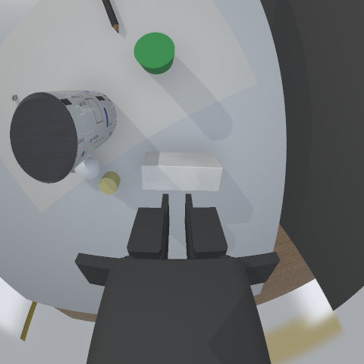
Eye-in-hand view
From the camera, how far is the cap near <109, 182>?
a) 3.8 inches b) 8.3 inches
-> b
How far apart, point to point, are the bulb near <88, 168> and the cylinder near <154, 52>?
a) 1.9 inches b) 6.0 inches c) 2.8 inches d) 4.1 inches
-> b
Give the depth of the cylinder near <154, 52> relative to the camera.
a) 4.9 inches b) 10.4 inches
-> a
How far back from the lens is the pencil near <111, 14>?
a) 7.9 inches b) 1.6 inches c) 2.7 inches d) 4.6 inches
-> d
